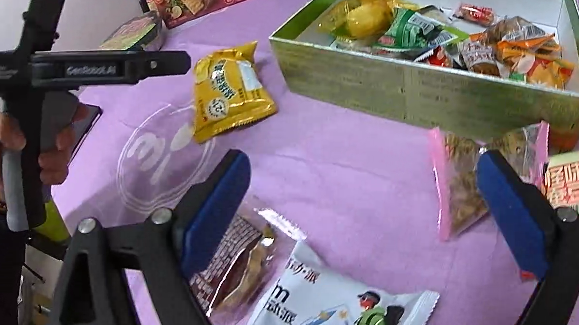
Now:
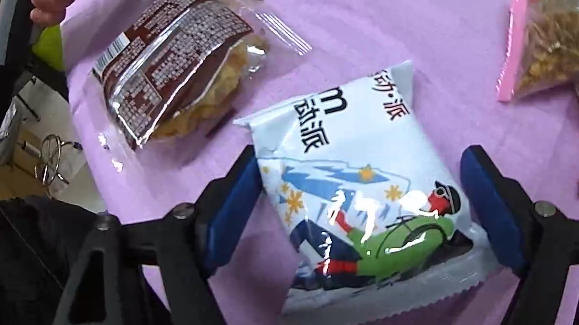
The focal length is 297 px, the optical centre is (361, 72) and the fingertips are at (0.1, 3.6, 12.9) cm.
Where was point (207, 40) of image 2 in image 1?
[233, 247]
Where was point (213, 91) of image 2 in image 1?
[246, 280]
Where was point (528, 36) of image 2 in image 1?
[451, 192]
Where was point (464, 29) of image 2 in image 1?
[403, 189]
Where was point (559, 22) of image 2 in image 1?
[471, 175]
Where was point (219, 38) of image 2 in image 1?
[241, 246]
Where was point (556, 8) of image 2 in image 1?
[465, 168]
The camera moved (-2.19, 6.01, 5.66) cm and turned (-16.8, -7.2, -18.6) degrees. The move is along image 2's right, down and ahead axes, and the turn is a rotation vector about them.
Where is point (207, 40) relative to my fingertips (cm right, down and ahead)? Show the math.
Same point in image 1: (233, 247)
Lens distortion: too large to triangulate
Estimated depth: about 12.1 cm
Right of the camera: about -7.0 cm
Down from the camera: about -1.4 cm
From the fingertips = (right, down, depth) - fingertips = (-7.0, -1.4, 12.1) - (0.1, 3.6, 12.9) = (-7.1, -5.0, -0.8) cm
Between the fingers? no
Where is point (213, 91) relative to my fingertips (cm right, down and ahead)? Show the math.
Same point in image 1: (246, 280)
Lens distortion: too large to triangulate
Estimated depth: about 12.0 cm
Right of the camera: about -6.6 cm
Down from the camera: about 0.9 cm
From the fingertips = (right, down, depth) - fingertips = (-6.6, 0.9, 12.0) - (0.1, 3.6, 12.9) = (-6.7, -2.7, -0.9) cm
Between the fingers? no
